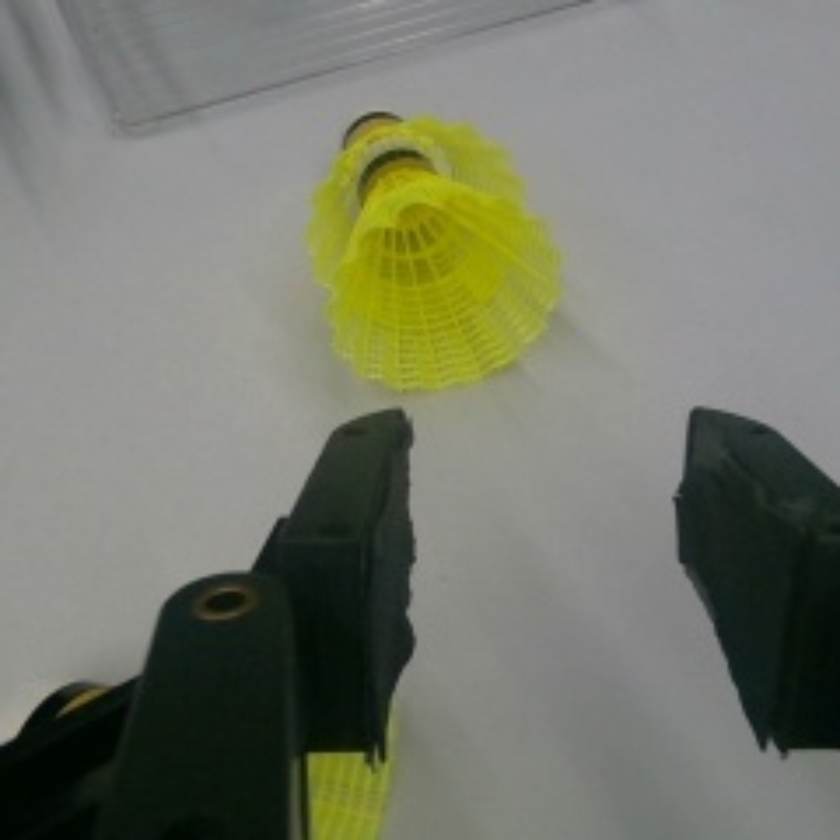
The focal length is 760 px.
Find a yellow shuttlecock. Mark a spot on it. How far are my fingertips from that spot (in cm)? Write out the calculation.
Where the fingertips would meet: at (541, 464), depth ~ 11.2 cm
Yellow shuttlecock: at (435, 253), depth ~ 23.8 cm
Forward = object depth - fingertip depth = 23.8 - 11.2 = 12.6 cm
Right of the fingertips ~ -2.3 cm
Down from the fingertips ~ -5.8 cm
Straight-line distance = sqrt(forward**2 + right**2 + down**2) = sqrt(12.6**2 + (-2.3)**2 + (-5.8)**2) = 14.1 cm
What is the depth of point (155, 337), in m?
0.24
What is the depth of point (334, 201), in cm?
22.4
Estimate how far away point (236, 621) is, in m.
0.07
